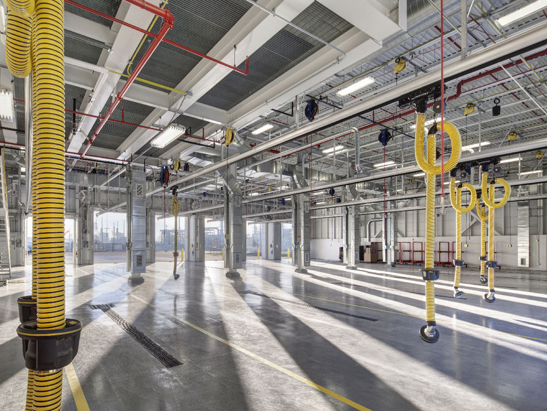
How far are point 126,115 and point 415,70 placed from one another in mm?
10510

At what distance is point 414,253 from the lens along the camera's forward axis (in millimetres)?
32190

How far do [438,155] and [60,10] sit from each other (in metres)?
5.96

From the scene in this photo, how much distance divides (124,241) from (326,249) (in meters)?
40.0

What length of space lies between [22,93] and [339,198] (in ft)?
83.5

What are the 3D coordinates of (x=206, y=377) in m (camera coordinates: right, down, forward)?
(-1.11, 2.84, 5.48)

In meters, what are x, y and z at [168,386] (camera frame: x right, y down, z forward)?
(-1.64, 2.82, 5.16)

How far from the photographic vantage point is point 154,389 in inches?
198

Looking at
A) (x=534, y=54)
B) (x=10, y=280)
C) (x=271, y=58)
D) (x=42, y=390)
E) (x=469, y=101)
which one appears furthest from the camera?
(x=10, y=280)

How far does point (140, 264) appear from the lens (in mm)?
17416

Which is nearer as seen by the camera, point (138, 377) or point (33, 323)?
point (33, 323)

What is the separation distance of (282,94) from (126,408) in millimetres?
7892

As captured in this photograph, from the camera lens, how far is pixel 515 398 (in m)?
4.89

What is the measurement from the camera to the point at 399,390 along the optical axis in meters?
5.09

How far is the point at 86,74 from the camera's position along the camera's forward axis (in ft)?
29.1

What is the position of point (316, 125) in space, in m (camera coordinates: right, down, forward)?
(1.19, -2.18, 9.11)

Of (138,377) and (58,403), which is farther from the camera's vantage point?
(138,377)

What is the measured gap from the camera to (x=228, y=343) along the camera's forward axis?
284 inches

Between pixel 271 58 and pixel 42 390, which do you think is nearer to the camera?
pixel 42 390

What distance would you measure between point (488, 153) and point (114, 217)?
55970mm

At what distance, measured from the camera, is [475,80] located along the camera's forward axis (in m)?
12.2

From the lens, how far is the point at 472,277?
68.8 ft

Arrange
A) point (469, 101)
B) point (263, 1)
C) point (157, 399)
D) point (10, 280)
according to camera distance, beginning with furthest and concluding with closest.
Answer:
point (10, 280) → point (469, 101) → point (263, 1) → point (157, 399)
